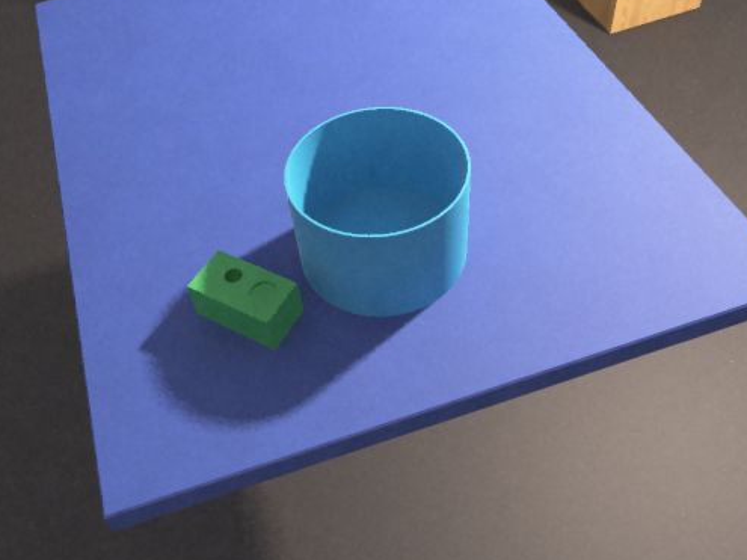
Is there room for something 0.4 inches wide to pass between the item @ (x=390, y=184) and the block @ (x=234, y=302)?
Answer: yes
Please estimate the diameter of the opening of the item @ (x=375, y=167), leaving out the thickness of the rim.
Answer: 6.2 inches
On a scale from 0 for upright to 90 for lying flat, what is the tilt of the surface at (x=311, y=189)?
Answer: 0°
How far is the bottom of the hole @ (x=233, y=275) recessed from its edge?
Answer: 0.4 inches
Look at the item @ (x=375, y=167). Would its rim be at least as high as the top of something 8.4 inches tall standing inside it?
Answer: no
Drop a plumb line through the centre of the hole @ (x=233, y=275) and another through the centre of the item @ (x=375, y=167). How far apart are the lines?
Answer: 5.8 inches
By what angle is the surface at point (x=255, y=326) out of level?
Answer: 89°
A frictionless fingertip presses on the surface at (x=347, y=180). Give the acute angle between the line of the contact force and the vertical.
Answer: 90°
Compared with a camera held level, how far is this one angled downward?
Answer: 51°
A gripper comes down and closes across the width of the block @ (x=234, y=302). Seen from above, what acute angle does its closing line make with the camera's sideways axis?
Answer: 56°
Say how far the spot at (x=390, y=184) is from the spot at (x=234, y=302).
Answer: 8.7 inches
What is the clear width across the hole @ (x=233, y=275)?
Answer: 0.7 inches
